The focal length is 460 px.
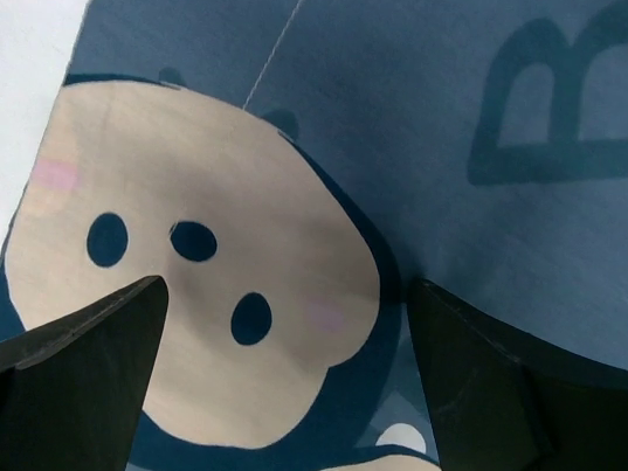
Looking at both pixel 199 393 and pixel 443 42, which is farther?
pixel 199 393

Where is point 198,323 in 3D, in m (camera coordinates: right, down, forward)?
(-0.041, 0.031, 0.162)

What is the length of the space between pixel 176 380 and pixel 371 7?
0.467 feet

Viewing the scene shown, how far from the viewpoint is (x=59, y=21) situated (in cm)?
13.4

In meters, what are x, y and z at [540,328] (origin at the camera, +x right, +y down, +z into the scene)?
(0.074, 0.030, 0.149)

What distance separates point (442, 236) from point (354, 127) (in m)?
0.043

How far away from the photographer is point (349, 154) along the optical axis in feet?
0.450

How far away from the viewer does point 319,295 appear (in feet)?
0.501

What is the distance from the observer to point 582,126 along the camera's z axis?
0.418 ft

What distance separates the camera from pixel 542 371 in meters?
0.074

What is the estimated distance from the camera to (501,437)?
82 millimetres

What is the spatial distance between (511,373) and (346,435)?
10.7cm

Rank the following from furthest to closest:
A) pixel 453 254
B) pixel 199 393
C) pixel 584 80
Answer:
pixel 199 393 → pixel 453 254 → pixel 584 80

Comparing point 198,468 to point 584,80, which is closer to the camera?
point 584,80

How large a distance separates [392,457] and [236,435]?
0.195 feet

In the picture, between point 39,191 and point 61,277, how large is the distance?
0.105 ft

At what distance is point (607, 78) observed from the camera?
123 mm

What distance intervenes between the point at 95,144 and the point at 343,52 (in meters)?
0.084

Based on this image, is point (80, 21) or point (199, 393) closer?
point (80, 21)

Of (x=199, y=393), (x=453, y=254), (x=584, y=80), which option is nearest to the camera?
(x=584, y=80)

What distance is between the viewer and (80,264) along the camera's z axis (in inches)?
6.32

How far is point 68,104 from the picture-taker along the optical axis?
0.466 ft

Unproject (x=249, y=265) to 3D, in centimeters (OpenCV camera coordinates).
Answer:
(-2.1, 1.0, 15.3)
